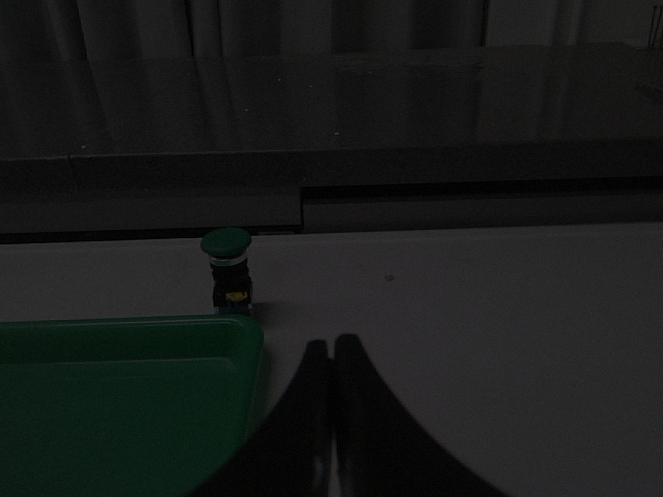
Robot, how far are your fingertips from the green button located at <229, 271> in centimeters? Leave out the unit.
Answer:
28.4
